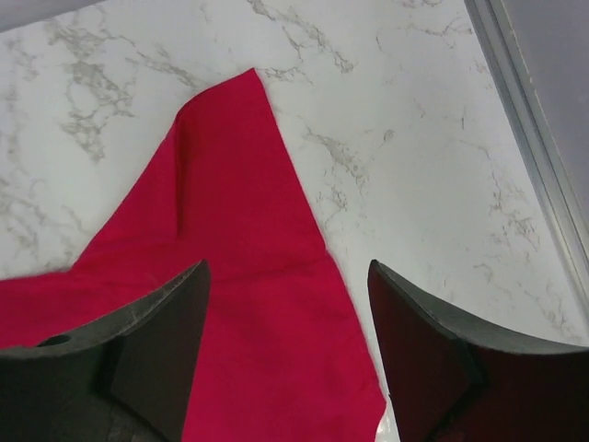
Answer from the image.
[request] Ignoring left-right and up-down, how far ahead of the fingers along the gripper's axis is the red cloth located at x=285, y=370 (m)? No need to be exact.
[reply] 0.02 m.
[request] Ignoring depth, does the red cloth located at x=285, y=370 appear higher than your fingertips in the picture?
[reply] No.
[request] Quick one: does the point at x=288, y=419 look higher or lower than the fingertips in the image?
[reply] Lower.
